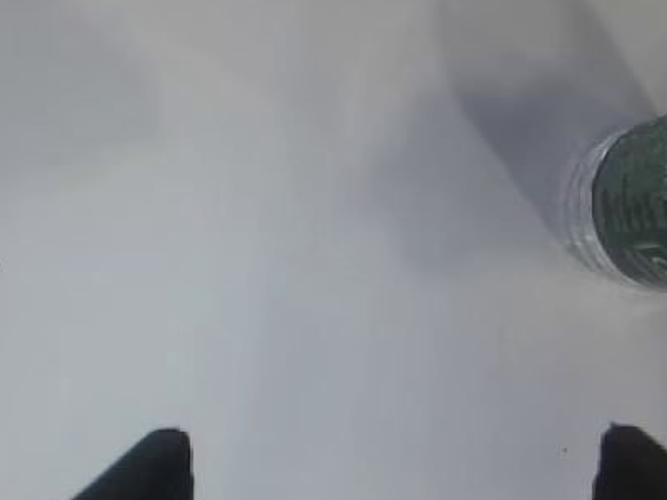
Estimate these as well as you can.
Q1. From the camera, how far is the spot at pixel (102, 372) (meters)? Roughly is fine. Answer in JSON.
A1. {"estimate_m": 0.27}

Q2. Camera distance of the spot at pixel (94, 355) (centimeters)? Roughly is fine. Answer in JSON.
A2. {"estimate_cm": 27}

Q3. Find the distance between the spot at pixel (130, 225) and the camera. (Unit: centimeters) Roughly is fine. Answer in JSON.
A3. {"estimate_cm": 27}

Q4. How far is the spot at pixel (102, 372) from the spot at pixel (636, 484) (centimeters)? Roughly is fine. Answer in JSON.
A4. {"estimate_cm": 20}

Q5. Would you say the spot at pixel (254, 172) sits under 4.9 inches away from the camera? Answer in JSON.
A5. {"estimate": false}

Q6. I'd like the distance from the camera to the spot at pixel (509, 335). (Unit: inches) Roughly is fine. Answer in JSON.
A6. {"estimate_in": 11}

